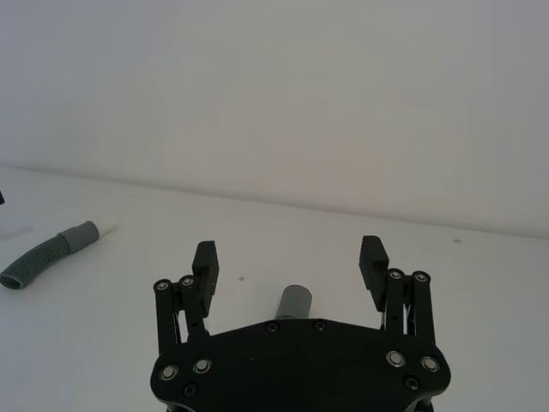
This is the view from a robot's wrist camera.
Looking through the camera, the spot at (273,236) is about 42.4cm away.
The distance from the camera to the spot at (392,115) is 40.2cm.
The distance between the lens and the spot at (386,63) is 37.5cm.
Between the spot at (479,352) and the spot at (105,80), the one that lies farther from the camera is the spot at (105,80).
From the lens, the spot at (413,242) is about 42.2cm away.
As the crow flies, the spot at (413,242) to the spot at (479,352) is 15.2cm.
